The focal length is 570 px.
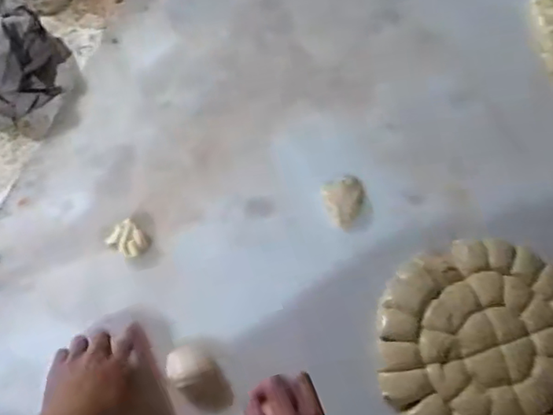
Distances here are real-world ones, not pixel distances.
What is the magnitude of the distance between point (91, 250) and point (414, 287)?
16.41 inches

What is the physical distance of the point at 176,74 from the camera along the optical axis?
85.3 centimetres

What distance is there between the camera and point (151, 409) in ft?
2.102

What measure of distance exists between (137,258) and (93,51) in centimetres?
34.4

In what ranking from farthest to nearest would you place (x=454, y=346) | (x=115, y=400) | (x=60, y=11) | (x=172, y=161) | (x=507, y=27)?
(x=507, y=27) > (x=60, y=11) > (x=172, y=161) > (x=454, y=346) > (x=115, y=400)

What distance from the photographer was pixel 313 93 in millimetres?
855

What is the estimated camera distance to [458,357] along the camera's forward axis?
27.81 inches

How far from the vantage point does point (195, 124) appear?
2.692 feet

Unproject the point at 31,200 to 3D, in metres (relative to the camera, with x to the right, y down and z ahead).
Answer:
(-0.329, -0.010, 0.739)

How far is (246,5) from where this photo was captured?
3.247 feet

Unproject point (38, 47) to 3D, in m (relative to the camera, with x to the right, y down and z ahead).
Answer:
(-0.339, -0.227, 0.784)

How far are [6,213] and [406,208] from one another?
0.541m

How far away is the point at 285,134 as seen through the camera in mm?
858

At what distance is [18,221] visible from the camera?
722mm

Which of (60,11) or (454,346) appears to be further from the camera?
(60,11)

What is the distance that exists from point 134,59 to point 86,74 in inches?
3.01

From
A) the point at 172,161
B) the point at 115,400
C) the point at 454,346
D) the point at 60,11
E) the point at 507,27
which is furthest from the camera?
the point at 507,27

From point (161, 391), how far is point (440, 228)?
41.3 centimetres

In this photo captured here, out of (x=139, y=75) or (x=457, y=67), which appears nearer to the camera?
(x=139, y=75)

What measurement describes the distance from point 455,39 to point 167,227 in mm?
636

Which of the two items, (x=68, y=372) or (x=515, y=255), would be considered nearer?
(x=68, y=372)

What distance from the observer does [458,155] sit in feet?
3.436

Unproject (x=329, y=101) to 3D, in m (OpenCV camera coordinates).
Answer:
(0.075, -0.156, 0.851)
